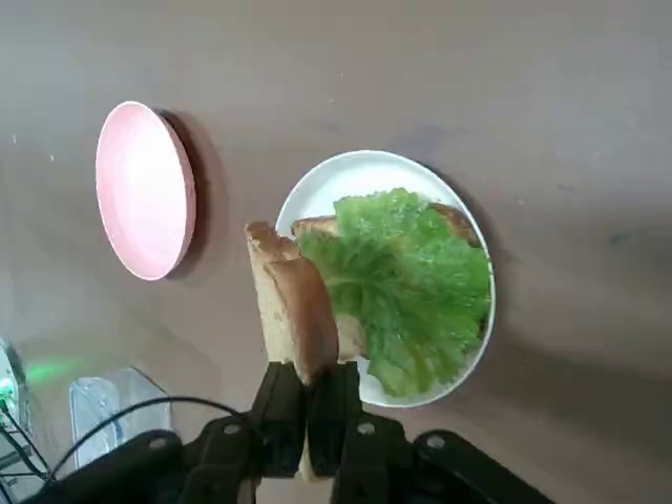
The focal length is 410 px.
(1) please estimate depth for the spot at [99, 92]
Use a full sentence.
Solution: The range from the camera to the spot at [99, 92] is 528 mm.
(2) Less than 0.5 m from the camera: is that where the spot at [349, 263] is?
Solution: yes
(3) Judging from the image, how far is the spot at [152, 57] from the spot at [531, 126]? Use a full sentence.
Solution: The spot at [531, 126] lies at a distance from the spot at [152, 57] of about 408 mm.
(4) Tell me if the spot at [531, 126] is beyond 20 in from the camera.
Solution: no
